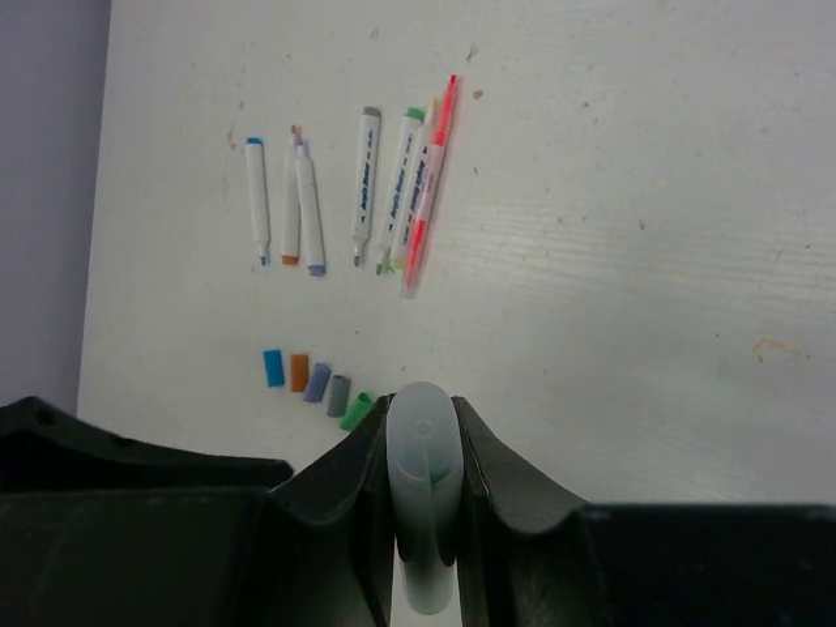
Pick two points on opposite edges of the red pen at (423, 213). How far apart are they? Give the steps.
Real size ≈ 14.5 cm
Edge pixels: (405, 297), (453, 75)
Size in the image = √((453 - 405)² + (297 - 75)²) = 227 px
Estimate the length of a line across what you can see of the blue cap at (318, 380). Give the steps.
Real size ≈ 3.3 cm
Edge pixels: (311, 403), (324, 363)
Size in the image = √((324 - 311)² + (403 - 363)²) = 42 px
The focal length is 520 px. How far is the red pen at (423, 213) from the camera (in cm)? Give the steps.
Depth = focal length · real size / size in the image = 520 · 14.5 / 227 = 33.2 cm
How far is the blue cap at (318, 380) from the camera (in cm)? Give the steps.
Depth = focal length · real size / size in the image = 520 · 3.3 / 42 = 40.9 cm
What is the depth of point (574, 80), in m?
0.281
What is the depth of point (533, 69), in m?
0.295
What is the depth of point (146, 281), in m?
0.570
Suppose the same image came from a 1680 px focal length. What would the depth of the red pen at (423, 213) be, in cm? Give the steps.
Depth = focal length · real size / size in the image = 1680 · 14.5 / 227 = 107.3 cm
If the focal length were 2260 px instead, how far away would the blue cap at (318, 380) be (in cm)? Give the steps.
Depth = focal length · real size / size in the image = 2260 · 3.3 / 42 = 177.6 cm
